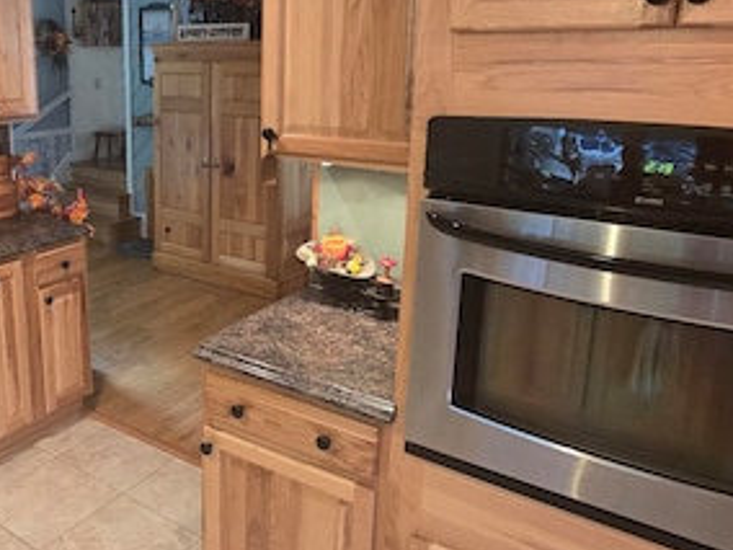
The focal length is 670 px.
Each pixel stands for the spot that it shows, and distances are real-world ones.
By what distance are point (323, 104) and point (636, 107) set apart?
69 cm

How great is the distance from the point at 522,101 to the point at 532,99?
2 centimetres

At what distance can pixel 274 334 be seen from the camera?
5.84 feet

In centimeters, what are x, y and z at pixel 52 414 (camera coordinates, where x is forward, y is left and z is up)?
(282, 140, -62)

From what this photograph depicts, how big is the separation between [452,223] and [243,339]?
2.19 feet

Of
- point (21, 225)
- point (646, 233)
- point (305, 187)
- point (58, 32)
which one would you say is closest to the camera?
point (646, 233)

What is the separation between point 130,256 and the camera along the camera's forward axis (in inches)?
212

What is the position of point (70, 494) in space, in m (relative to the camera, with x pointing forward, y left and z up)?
(2.51, 1.16, -0.85)

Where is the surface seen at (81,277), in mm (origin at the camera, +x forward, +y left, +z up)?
(2799, 1274, -13)

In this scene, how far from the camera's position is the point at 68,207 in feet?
9.57

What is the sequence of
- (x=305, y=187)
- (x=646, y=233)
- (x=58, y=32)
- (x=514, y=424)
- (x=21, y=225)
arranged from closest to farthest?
(x=646, y=233) < (x=514, y=424) < (x=21, y=225) < (x=305, y=187) < (x=58, y=32)

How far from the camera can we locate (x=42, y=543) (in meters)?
2.25

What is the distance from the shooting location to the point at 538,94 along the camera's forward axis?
128cm

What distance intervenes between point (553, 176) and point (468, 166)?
15 cm

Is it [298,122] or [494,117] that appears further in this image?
[298,122]

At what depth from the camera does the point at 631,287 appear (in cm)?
123

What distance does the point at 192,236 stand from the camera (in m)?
4.92

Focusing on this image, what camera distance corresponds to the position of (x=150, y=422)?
306 cm

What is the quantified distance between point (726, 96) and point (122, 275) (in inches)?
178

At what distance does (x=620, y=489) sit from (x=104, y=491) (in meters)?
1.95

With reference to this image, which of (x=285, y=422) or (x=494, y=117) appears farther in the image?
(x=285, y=422)

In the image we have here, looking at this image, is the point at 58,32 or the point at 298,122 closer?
the point at 298,122

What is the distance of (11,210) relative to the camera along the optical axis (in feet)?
9.16
